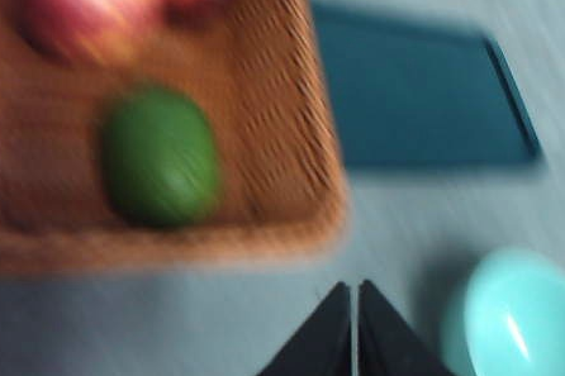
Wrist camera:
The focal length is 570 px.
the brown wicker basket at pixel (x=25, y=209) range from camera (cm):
28.4
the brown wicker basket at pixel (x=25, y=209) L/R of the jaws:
left
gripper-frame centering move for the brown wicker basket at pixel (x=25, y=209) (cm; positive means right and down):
(-16.3, 5.1)
